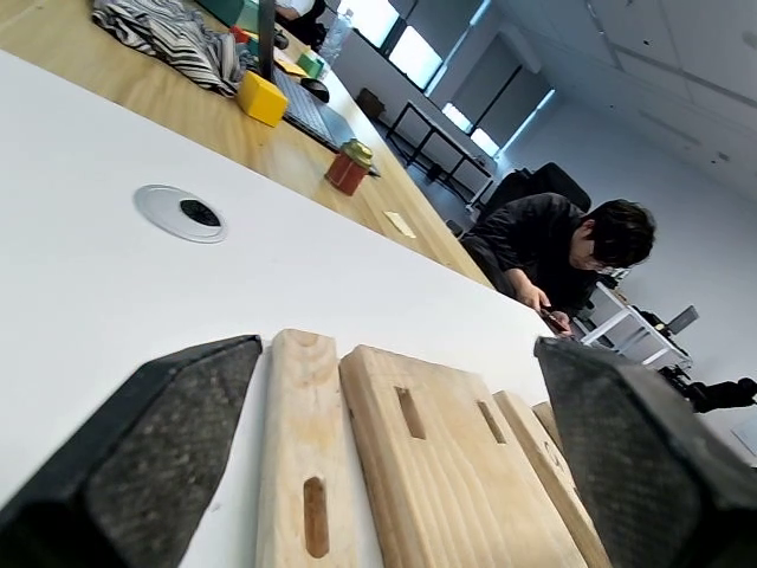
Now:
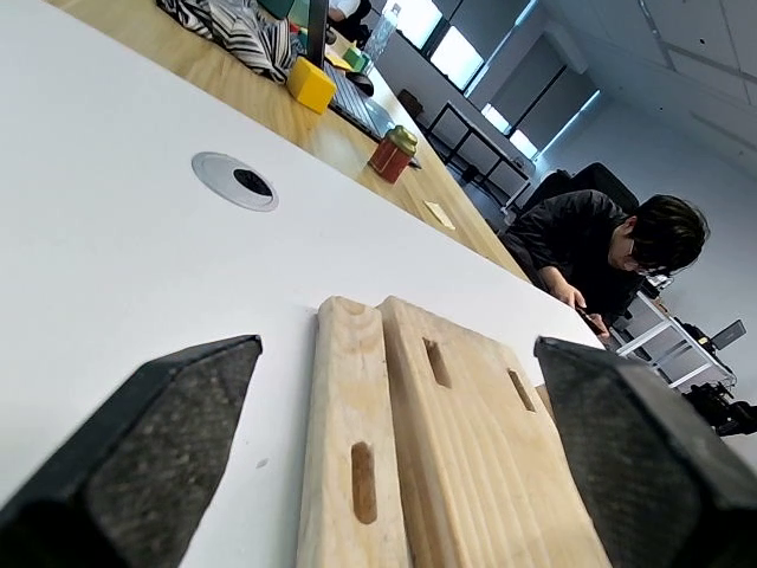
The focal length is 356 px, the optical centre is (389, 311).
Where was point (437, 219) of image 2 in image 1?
[396, 229]
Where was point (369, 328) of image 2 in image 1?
[323, 359]
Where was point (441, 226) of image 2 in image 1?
[402, 236]
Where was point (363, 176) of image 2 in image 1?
[320, 191]
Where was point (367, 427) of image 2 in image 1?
[319, 461]
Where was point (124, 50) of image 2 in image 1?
[59, 81]
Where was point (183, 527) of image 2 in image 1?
on the gripper
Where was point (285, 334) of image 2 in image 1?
hidden
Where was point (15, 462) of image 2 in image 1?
out of view
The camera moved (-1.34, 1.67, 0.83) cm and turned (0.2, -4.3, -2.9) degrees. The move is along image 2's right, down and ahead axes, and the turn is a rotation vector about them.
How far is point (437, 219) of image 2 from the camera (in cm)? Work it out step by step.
Same point in image 1: (396, 229)
Lens distortion: small
Without the rotation = (396, 229) rotated by (-0.2, 4.3, 2.9) degrees = (427, 231)
Shift in y = 231 − 219 = 12 px
Pixels from centre = 231 − 311 = -80 px
Depth = (focal length × move down − pixels from centre × move ahead) / shift = (356 × 1.67 − (-80) × 0.83) / 12 = (594.52 − (-66.4)) / 12 = 660.92 / 12 = 55.1 cm
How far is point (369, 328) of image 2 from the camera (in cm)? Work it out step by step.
Same point in image 1: (323, 359)
Lens distortion: small
Without the rotation = (323, 359) rotated by (-0.2, 4.3, 2.9) degrees = (348, 357)
Shift in y = 357 − 328 = 29 px
Pixels from centre = 357 − 311 = 46 px
Depth = (focal length × move down − pixels from centre × move ahead) / shift = (356 × 1.67 − 46 × 0.83) / 29 = (594.52 − 38.18) / 29 = 556.34 / 29 = 19.2 cm
